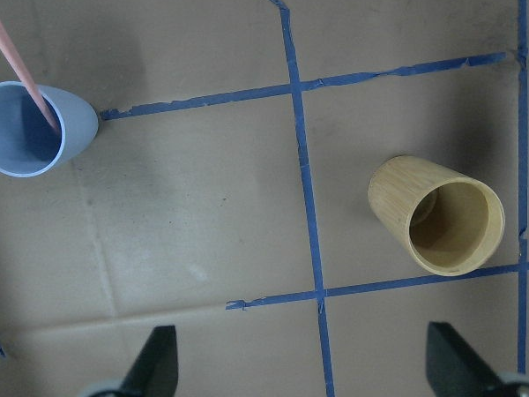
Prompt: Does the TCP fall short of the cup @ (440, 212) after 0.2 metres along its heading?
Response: Yes

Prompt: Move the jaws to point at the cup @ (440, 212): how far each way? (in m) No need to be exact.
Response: I'd say 0.17 metres to the right and 0.01 metres up.

